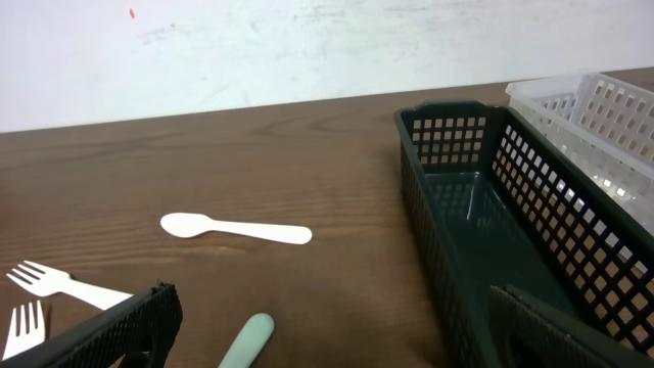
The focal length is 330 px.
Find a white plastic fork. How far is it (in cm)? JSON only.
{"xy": [31, 335], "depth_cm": 26.2}
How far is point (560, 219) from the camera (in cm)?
27.4
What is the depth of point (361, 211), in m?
0.362
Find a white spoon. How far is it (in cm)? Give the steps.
Position in the image: (185, 225)
Opposite edges: (160, 224), (310, 232)
Size in the image = √((310 − 160)² + (232 − 224)²) = 150 px
Actual size ≈ 16.6 cm
Distance from the camera = focal length × actual size / size in the image = 330 × 16.6 / 150 = 36.5 cm
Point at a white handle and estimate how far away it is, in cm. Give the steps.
Position in the image: (278, 233)
Opposite edges: (212, 228), (311, 236)
Size in the image = √((311 − 212)² + (236 − 228)²) = 99 px
Actual size ≈ 10.7 cm
Distance from the camera = focal length × actual size / size in the image = 330 × 10.7 / 99 = 35.7 cm
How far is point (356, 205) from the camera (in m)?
0.370
